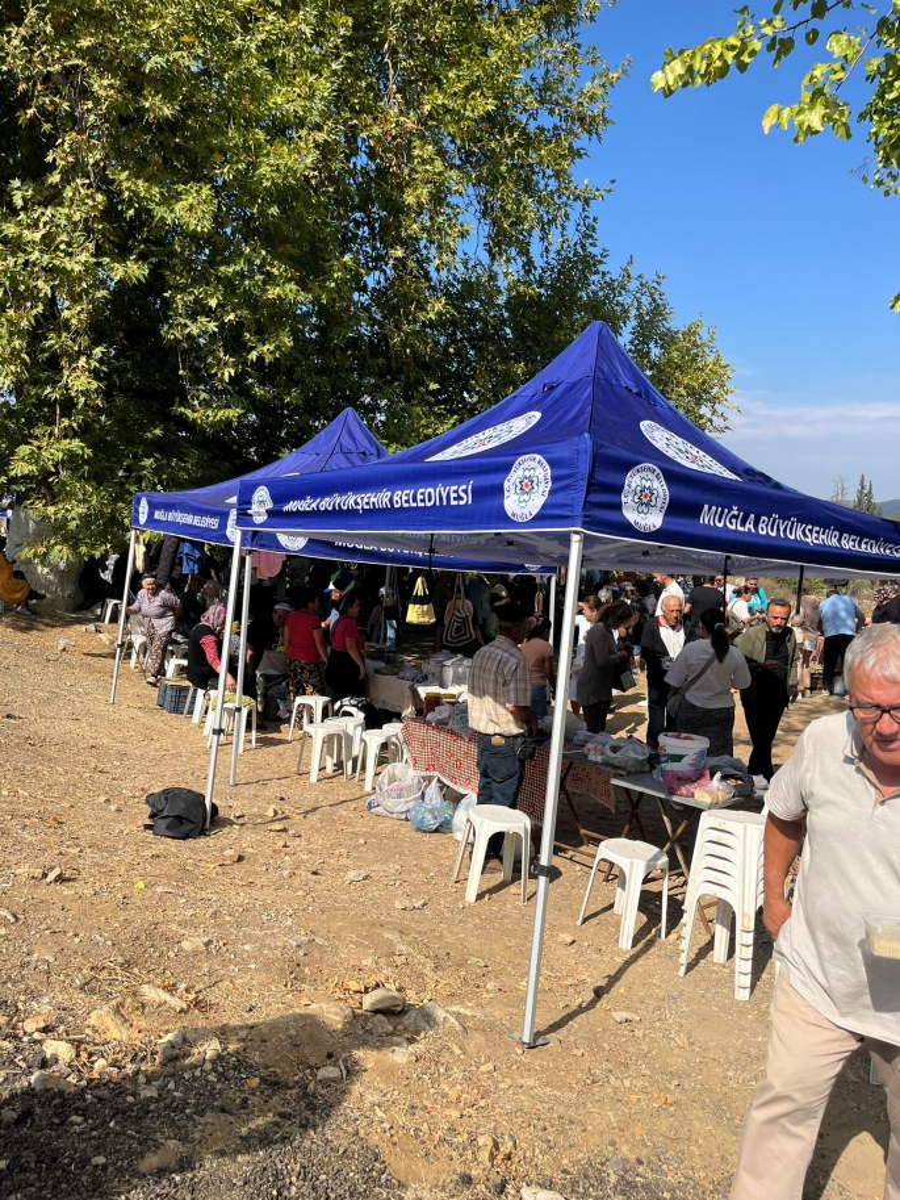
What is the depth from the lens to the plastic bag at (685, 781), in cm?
581.2
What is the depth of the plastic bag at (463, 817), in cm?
697.1
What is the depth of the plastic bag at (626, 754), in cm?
633.2
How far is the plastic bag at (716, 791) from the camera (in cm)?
556.2
